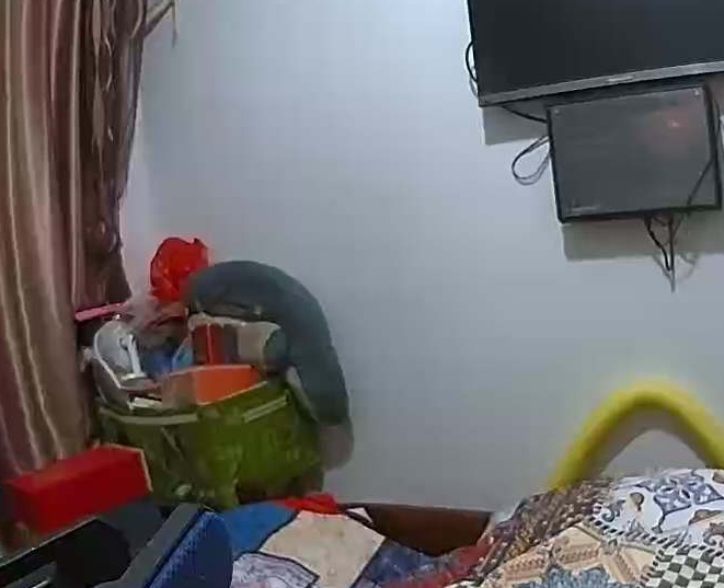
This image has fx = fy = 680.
1. Where along the depth axis is pixel (256, 352), counting from the camera?
Its depth is about 1.94 m.
2. Where along the depth axis is pixel (681, 256), counting from the camera?
Its depth is about 1.47 m.
3. Where along the depth axis is pixel (276, 20), counting from the camera?
Its depth is about 2.03 m.
4. Where along the depth axis is pixel (609, 522), counting from the camera?
Its depth is about 0.73 m.
5. Where along the depth axis is pixel (9, 281), counting from the camera?
Its depth is about 1.86 m.
6. Where along the depth axis is pixel (604, 36), counting from the camera?
Its depth is about 1.43 m.
7. Please tell me the depth of pixel (367, 390) as seen from the camera.
Approximately 1.99 m.
8. What's the distance between pixel (604, 36) and pixel (276, 20)?
Estimated: 1.07 m.
